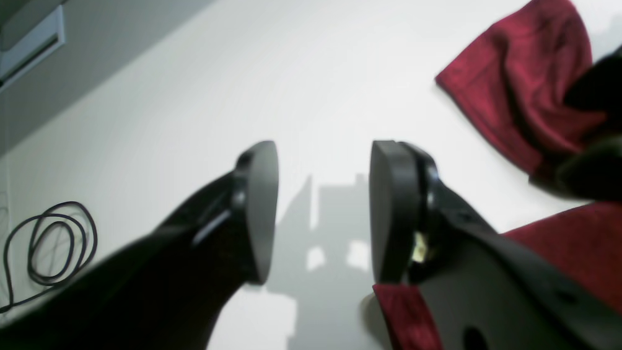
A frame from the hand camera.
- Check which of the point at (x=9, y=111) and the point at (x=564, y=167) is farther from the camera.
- the point at (x=9, y=111)
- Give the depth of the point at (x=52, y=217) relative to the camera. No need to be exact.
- 40 cm
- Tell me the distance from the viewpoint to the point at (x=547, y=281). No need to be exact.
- 6 cm
